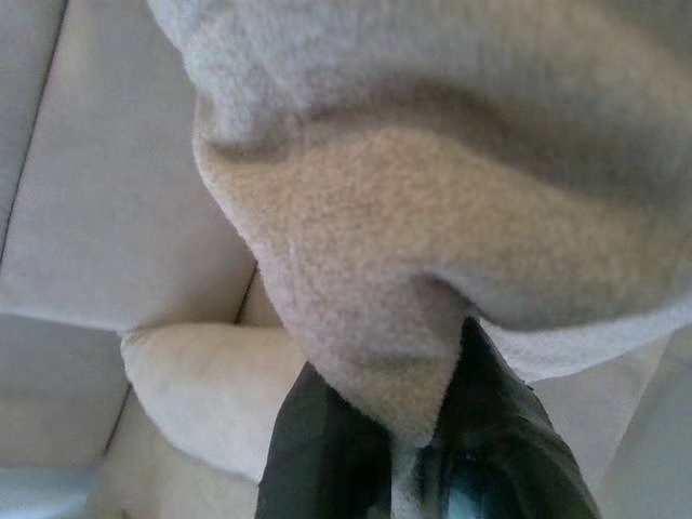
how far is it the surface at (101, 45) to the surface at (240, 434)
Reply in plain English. About 59.9 cm apart.
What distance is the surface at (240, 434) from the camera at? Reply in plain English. Estimated at 61.8 cm.
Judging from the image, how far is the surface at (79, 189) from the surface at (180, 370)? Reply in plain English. Roughly 32.2 cm.
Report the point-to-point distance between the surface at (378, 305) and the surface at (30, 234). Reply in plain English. They're about 79.7 cm apart.
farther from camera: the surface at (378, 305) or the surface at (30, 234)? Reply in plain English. the surface at (30, 234)
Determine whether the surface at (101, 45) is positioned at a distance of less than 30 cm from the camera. No.
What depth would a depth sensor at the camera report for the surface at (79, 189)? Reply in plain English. I'd say 68.4 cm.
